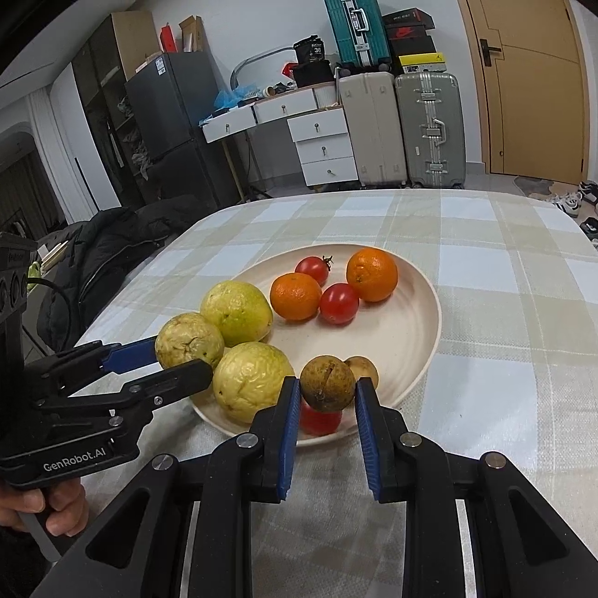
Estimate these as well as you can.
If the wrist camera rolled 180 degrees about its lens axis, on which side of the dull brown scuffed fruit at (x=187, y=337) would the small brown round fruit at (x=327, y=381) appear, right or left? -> left
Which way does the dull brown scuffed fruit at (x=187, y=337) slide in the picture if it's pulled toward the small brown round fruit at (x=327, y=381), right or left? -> right
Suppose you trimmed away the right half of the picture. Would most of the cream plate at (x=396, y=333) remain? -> no
